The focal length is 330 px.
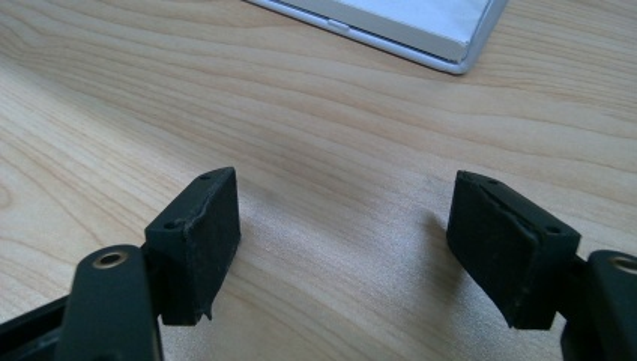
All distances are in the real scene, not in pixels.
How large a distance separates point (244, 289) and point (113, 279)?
0.045 metres

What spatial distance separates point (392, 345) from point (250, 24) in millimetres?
144

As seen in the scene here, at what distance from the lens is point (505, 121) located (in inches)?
4.99

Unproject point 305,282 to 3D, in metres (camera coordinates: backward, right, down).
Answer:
(-0.097, -0.004, 0.030)

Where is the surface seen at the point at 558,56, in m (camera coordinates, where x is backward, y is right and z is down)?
(-0.145, 0.107, -0.055)

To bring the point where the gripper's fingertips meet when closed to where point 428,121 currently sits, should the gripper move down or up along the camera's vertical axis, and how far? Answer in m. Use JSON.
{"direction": "up", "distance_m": 0.029}

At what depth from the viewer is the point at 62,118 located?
0.126 metres

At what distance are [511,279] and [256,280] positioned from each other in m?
0.067

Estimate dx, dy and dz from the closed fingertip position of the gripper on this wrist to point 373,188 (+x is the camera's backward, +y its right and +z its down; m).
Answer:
(0.000, 0.010, -0.004)

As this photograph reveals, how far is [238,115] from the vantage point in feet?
0.417

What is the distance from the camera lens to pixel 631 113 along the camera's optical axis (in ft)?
0.424

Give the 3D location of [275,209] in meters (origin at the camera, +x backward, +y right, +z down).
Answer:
(-0.109, -0.014, 0.010)

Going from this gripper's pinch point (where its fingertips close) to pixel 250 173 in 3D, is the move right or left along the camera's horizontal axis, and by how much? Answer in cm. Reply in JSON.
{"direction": "left", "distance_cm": 3.3}

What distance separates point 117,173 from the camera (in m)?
0.114

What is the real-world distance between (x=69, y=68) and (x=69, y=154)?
0.153 feet

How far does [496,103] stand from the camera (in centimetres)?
13.1

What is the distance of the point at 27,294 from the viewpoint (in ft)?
0.311

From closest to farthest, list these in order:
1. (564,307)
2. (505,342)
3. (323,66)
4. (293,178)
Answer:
1. (564,307)
2. (505,342)
3. (293,178)
4. (323,66)

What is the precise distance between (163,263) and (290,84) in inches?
3.65

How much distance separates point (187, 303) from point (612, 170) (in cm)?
14.4

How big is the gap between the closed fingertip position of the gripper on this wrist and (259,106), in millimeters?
51

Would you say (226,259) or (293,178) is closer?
(226,259)

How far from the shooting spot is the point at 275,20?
15.5 centimetres

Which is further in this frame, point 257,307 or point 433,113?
point 433,113

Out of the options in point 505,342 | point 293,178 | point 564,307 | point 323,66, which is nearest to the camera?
point 564,307

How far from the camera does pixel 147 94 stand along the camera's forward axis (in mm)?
132
